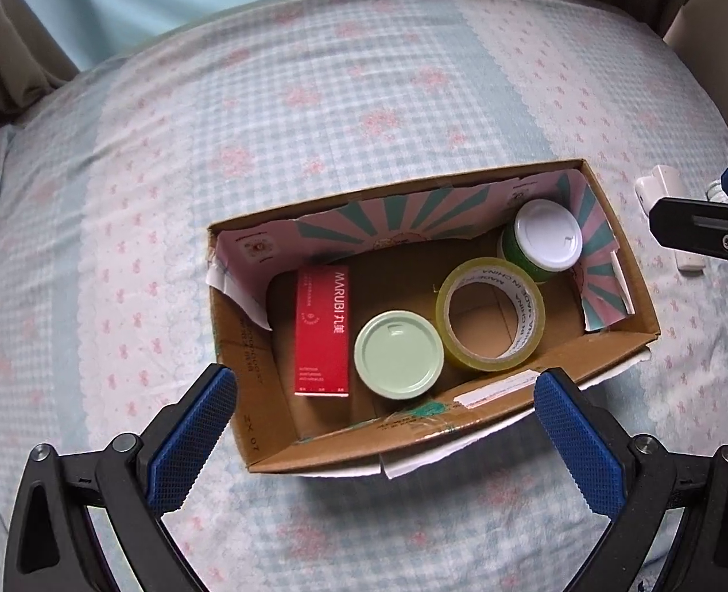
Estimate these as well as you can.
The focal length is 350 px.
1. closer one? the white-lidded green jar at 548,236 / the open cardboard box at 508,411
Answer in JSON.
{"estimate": "open cardboard box"}
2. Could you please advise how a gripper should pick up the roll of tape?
Grip the ring across its wall, with one finger inside the hole and the other outside.
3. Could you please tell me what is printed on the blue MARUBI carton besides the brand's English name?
The MARUBI carton is red, with Chinese characters.
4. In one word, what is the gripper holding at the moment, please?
Nothing
